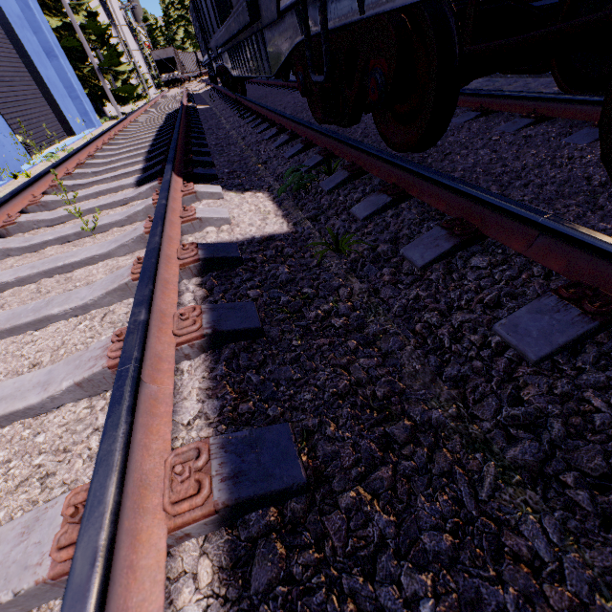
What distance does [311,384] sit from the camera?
1.32 metres

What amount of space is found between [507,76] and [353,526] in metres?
8.36

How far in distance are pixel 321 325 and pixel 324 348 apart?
0.61 ft

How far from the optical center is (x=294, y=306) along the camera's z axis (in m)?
1.77

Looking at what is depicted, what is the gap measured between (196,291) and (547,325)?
6.01 feet

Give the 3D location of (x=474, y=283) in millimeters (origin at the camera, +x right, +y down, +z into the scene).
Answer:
(879, -117, 1593)

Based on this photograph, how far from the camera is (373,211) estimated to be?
7.74 feet

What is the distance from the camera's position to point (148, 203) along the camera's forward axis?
124 inches

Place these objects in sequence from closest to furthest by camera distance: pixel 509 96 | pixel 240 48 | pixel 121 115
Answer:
pixel 509 96
pixel 240 48
pixel 121 115

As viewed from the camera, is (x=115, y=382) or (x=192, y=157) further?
(x=192, y=157)

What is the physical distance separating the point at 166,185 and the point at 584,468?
3.27 metres

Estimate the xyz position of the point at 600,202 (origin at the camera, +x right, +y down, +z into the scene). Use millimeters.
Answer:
(1800, -635, 1873)

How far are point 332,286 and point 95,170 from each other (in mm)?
5689

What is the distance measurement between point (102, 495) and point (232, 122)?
29.5 feet

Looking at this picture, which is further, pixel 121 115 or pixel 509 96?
pixel 121 115

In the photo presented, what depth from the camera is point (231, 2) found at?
16.7 ft

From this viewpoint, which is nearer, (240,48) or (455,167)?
(455,167)

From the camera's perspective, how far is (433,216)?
6.99 feet

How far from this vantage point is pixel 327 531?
901mm

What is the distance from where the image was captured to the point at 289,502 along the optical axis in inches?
37.6

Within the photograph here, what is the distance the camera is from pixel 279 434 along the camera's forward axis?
1054 mm

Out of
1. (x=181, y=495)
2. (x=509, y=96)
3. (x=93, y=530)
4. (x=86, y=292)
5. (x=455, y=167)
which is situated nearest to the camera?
(x=93, y=530)

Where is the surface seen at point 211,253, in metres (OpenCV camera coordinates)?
(-0.64, -0.35, 2.07)
